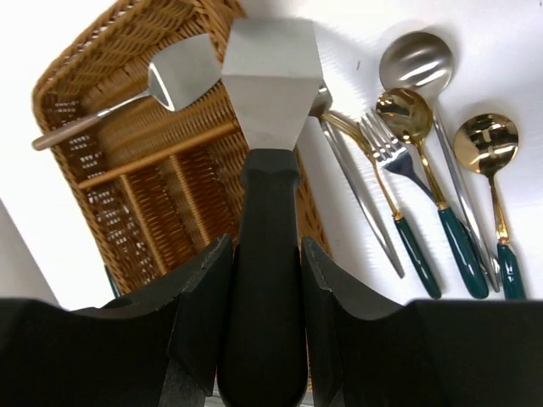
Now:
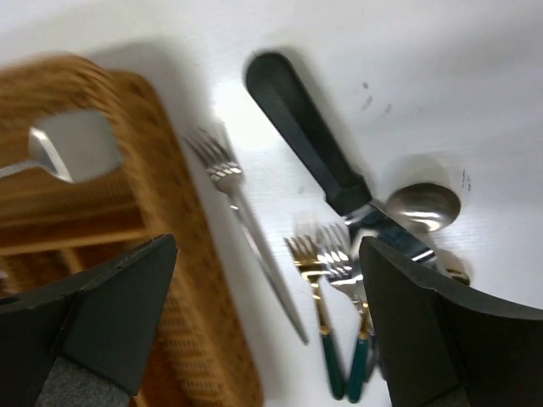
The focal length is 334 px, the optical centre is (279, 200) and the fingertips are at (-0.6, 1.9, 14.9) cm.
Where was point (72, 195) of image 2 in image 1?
[179, 120]
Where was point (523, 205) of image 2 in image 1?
out of view
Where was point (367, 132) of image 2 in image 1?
out of view
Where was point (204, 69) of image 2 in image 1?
out of view
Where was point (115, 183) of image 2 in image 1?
[217, 103]
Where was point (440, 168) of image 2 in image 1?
out of view
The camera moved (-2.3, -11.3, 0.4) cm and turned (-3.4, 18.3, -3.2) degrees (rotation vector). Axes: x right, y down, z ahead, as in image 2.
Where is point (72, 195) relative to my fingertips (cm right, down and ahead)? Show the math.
Match in image 1: (179, 120)
Lens distortion: small
Corrected for the turn = (179, 120) rotated by (3.4, -18.3, 3.2) degrees = (49, 73)
Disparity in y = 73 - 195 = -122 px
Pixels from centre = 73 - 200 = -127 px
Depth = (focal length * move down - pixels from centre * move ahead) / disparity = (334 * (-11.3) - (-127) * 0.4) / (-122) = (-3774.2 - (-50.8)) / (-122) = -3723.4 / (-122) = 30.5 cm
Right of the camera ≈ -19.1 cm
Down from the camera ≈ -0.5 cm
From the fingertips = (right, down, depth) - fingertips = (-19.1, -0.5, 30.5) - (-0.6, 1.9, 14.9) = (-18.5, -2.4, 15.6) cm
Between the fingers? no
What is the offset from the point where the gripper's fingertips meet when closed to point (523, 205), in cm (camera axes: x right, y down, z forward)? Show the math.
Match in image 1: out of view, so can't triangulate
Depth ≈ 22.8 cm
Right of the camera ≈ 17.0 cm
Down from the camera ≈ 0.3 cm
From the fingertips = (right, down, depth) - fingertips = (17.0, 0.3, 22.8) - (-0.6, 1.9, 14.9) = (17.6, -1.6, 7.9) cm
Between the fingers? no
